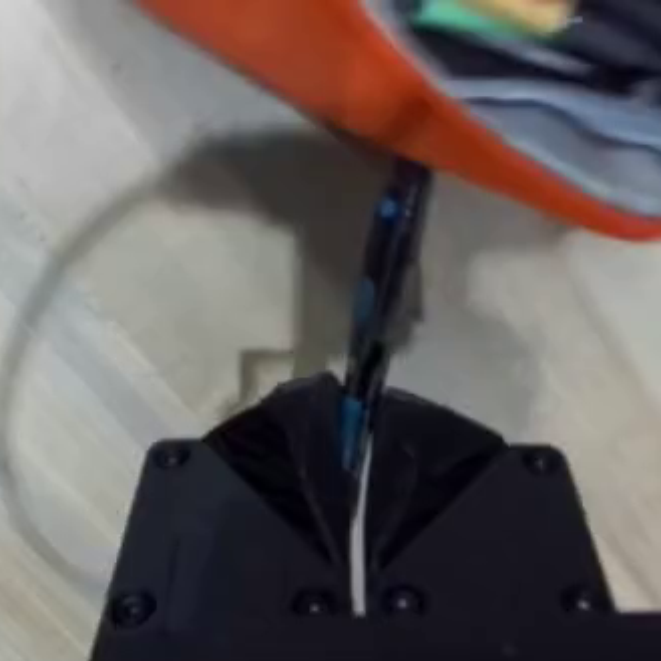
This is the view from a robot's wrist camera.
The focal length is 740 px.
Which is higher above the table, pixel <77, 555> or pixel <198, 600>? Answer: Pixel <198, 600>.
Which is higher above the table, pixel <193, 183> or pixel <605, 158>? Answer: Pixel <605, 158>.
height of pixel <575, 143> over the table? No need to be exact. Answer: 5 centimetres.
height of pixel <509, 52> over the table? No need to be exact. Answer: 4 centimetres.
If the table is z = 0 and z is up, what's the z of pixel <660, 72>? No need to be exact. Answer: 4 centimetres.
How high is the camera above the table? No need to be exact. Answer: 25 centimetres.
